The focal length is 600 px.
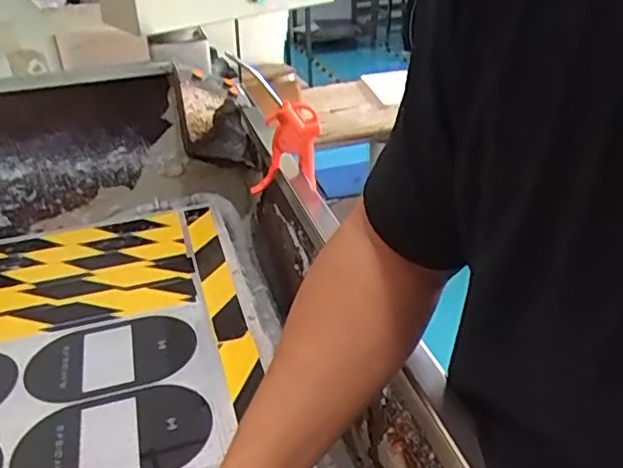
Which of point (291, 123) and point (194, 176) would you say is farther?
point (194, 176)

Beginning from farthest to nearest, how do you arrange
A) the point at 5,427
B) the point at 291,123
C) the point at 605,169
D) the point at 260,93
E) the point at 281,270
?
the point at 260,93
the point at 281,270
the point at 291,123
the point at 5,427
the point at 605,169

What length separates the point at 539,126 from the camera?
0.253 meters

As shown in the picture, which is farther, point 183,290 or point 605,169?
point 183,290

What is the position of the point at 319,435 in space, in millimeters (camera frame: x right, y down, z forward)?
(6, 141, 421)

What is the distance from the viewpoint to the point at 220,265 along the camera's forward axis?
2.597 ft

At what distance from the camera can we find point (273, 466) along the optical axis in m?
0.405

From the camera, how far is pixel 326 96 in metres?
2.016

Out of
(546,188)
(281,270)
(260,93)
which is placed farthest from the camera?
(260,93)

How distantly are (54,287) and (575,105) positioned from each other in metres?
0.703

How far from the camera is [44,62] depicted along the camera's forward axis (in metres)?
1.627

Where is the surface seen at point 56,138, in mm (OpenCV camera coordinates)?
(-442, -165, 1036)

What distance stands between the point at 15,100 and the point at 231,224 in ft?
1.503

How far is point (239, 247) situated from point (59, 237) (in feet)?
0.868

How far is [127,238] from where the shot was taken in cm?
85.8

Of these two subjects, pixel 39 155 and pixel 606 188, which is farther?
pixel 39 155

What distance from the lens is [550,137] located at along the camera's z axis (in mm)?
250

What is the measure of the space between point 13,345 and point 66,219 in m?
0.466

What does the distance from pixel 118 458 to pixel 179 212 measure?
0.454 meters

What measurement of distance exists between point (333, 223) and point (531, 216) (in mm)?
566

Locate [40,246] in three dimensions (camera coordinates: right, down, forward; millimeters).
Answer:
(-386, 17, 853)

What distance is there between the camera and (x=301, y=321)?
43.1 centimetres

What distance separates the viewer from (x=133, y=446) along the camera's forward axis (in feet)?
1.772
